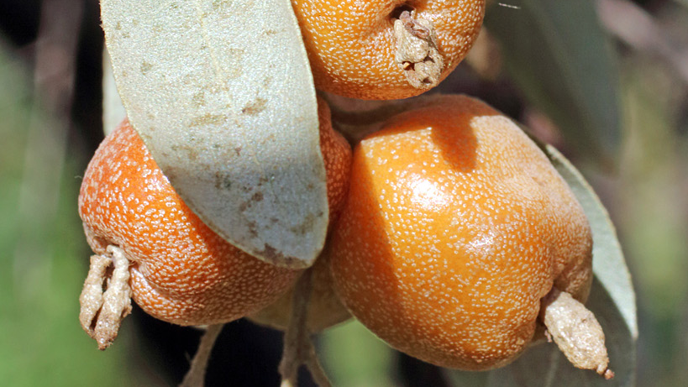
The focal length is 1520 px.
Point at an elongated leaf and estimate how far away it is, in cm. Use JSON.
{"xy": [217, 74], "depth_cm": 9.5}
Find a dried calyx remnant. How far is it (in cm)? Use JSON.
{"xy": [106, 296], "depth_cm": 10.2}
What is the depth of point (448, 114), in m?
0.11
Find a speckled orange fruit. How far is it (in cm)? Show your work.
Pixel: (457, 234)
Edges: (426, 100), (487, 368)
Size in pixels = √((487 − 426)² + (368 − 100)²) = 275 px
Real size ≈ 1.9 cm
Depth = focal length × real size ÷ size in pixels = 1520 × 1.9 ÷ 275 = 10.5 cm
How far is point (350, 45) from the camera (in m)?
0.10
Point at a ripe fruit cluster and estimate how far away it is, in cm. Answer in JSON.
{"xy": [410, 179], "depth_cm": 10.3}
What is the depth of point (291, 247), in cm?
9.1
